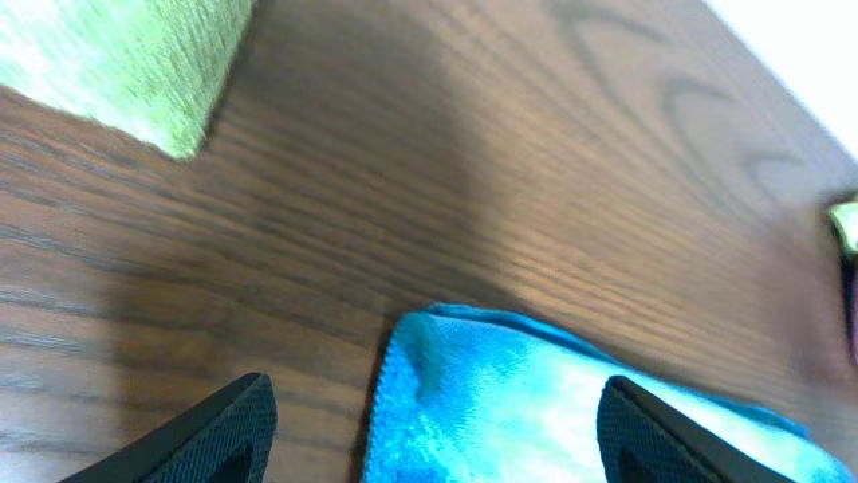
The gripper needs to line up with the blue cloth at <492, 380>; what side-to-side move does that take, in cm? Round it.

2 centimeters right

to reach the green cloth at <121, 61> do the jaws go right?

no

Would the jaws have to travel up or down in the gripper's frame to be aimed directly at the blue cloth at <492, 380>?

down

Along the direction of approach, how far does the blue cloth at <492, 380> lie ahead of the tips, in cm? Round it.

5 centimeters

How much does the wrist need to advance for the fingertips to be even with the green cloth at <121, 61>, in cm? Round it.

3 centimeters

